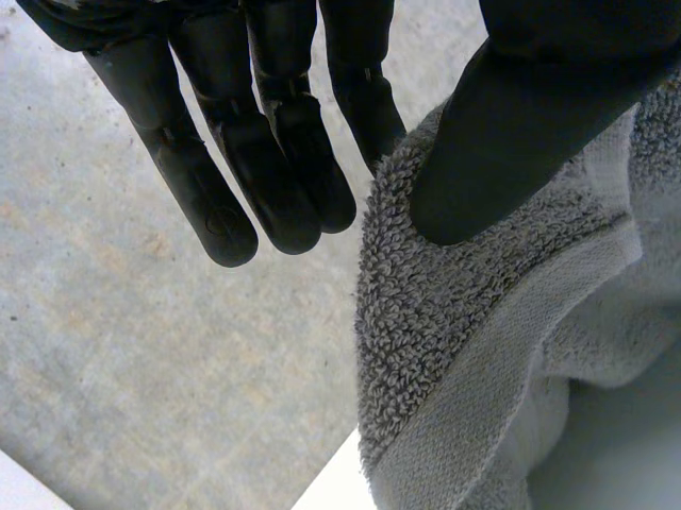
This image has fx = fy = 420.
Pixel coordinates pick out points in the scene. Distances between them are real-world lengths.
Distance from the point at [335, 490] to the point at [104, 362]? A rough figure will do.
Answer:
0.36 metres
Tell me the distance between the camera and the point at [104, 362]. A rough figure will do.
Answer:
0.58 metres
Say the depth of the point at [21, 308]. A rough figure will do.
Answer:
0.57 metres
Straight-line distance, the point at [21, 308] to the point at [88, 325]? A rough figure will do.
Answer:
0.09 metres
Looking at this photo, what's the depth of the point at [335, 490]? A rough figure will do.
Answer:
0.54 metres
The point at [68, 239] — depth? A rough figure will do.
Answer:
0.59 metres
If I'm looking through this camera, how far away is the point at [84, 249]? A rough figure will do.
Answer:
0.59 metres
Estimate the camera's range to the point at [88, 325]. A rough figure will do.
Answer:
0.58 metres
